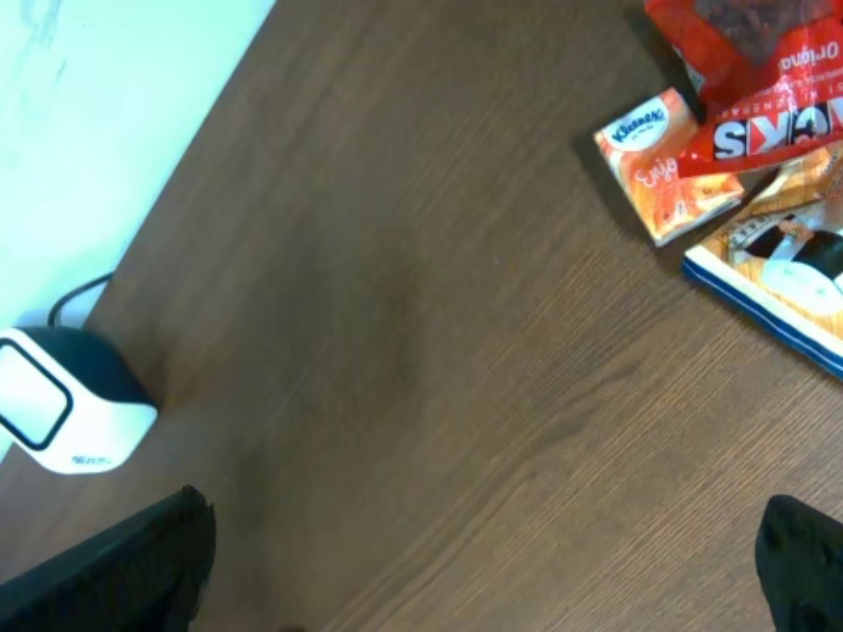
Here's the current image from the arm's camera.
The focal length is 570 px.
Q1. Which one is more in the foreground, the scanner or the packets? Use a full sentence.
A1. When the scanner and the packets are compared by distance to the camera, the closer is the packets.

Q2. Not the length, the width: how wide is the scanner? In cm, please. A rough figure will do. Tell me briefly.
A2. The real width of the scanner is roughly 14 cm.

